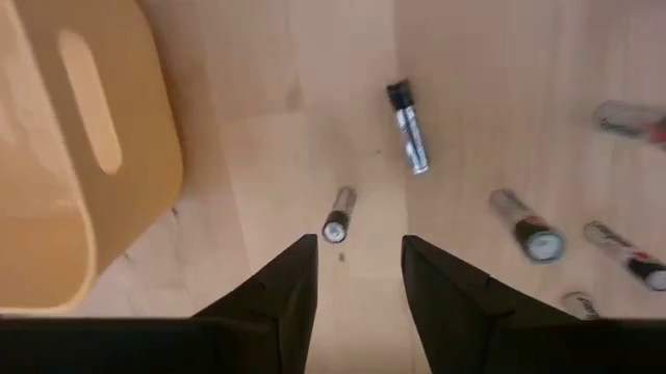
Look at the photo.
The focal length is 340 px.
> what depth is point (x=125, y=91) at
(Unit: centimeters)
14cm
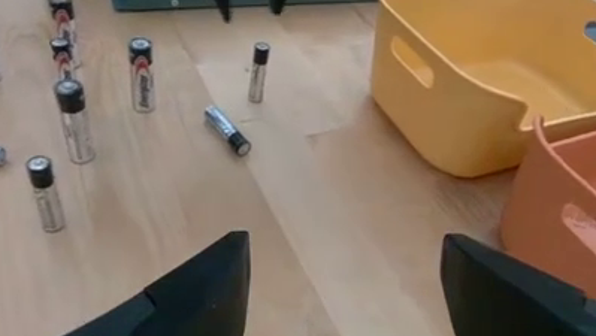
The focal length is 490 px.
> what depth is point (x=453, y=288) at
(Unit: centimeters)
10cm
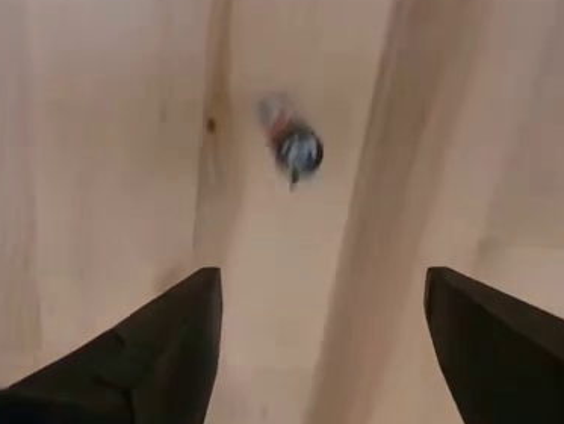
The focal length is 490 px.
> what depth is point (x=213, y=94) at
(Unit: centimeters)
14cm
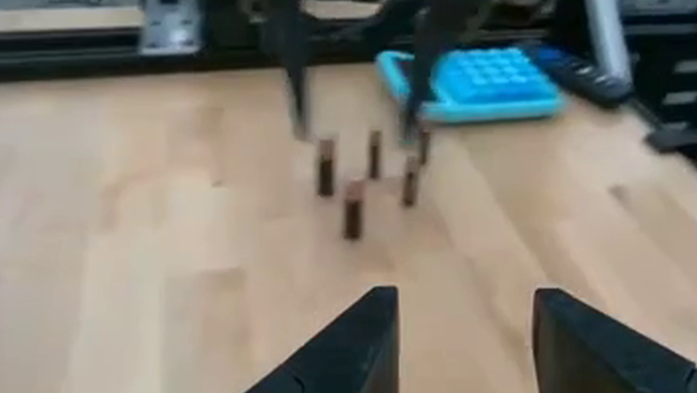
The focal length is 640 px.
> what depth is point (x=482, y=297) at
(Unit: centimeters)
39cm
